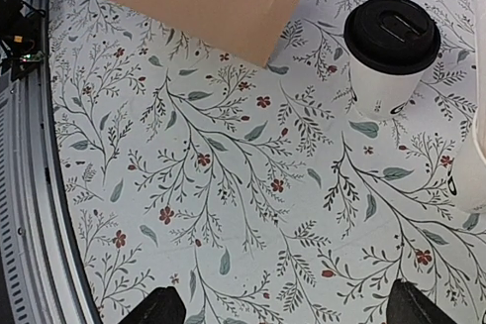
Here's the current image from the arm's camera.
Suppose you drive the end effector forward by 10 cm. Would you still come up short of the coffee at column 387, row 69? yep
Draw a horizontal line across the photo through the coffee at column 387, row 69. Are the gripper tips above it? nope
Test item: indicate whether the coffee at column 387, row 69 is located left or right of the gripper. right
